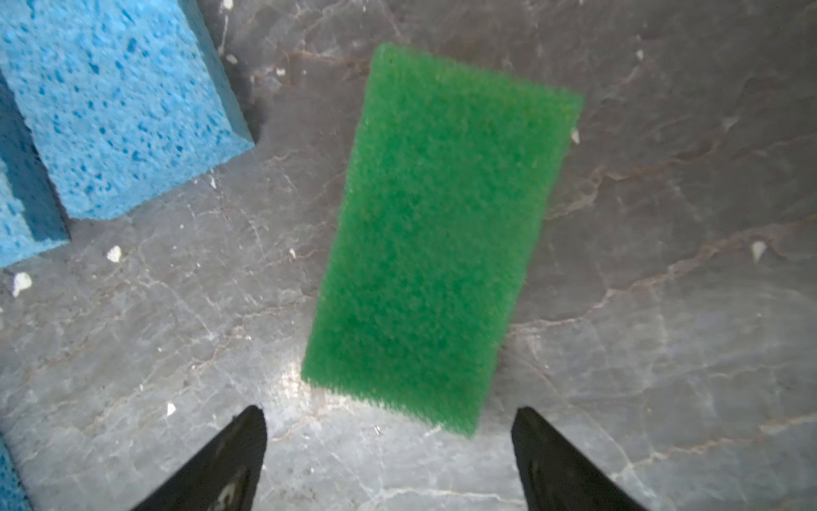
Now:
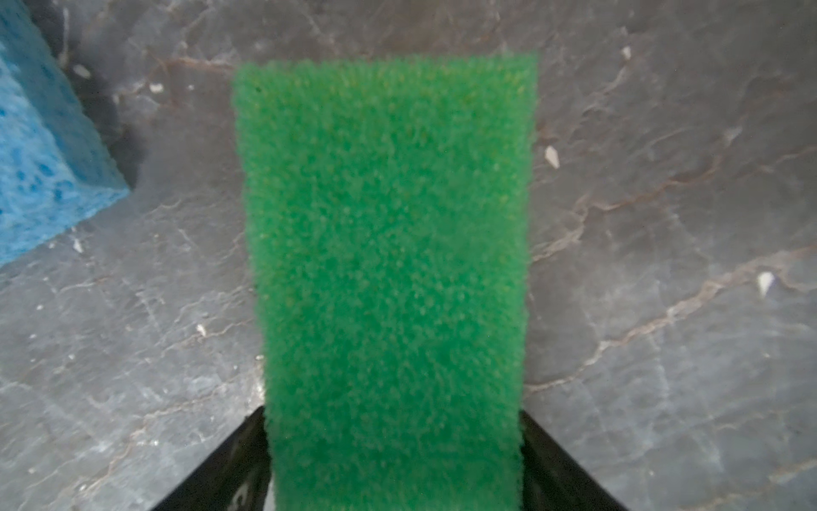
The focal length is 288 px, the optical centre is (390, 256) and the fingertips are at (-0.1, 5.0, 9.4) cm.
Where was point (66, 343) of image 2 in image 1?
[196, 254]
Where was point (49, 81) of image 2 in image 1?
[215, 64]
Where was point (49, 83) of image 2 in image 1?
[215, 65]
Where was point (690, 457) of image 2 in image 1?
[686, 399]
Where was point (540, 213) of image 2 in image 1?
[562, 179]
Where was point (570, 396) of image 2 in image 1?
[580, 333]
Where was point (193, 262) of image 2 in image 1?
[292, 201]
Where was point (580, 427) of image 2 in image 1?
[586, 362]
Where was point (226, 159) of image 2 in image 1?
[323, 125]
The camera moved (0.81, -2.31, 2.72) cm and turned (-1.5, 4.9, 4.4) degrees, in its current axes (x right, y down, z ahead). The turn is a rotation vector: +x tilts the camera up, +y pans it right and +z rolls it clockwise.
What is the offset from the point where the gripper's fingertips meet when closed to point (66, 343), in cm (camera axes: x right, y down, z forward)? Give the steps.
Match in image 1: (196, 254)
Lens distortion: small
Without the rotation = (196, 254) rotated by (1.5, -4.9, -4.4) degrees = (158, 263)
Parallax in x = 158 - 66 = 92 px
Pixels from centre = 158 - 390 = -232 px
Depth = (focal length * move right - pixels from centre * move ahead) / parallax = (288 * 0.81 - (-232) * 2.72) / 92 = (233.28 - (-631.04)) / 92 = 864.32 / 92 = 9.4 cm
Right of the camera = (x - centre x) * depth / focal length = (66 - 390) * 9.4 / 288 = -10.6 cm
Down from the camera = (y - centre y) * depth / focal length = (343 - 256) * 9.4 / 288 = 2.8 cm
Offset = (right, down, depth) - fingertips = (-10.6, 2.8, 9.4) - (-0.1, 5.0, 9.4) = (-10.5, -2.2, 0.0) cm
Would closing now pinch that exact spot? no
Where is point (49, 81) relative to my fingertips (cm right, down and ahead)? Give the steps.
Match in image 1: (215, 64)
Lens distortion: small
Without the rotation = (215, 64) rotated by (1.5, -4.9, -4.4) degrees = (160, 57)
Parallax in x = 160 - 49 = 111 px
Pixels from centre = 160 - 390 = -230 px
Depth = (focal length * move right - pixels from centre * move ahead) / parallax = (288 * 0.81 - (-230) * 2.72) / 111 = (233.28 - (-625.6)) / 111 = 858.88 / 111 = 7.7 cm
Right of the camera ~ -9.2 cm
Down from the camera ~ -4.4 cm
Offset = (right, down, depth) - fingertips = (-9.2, -4.4, 7.7) - (-0.1, 5.0, 9.4) = (-9.1, -9.4, -1.7) cm
Would closing now pinch that exact spot? no
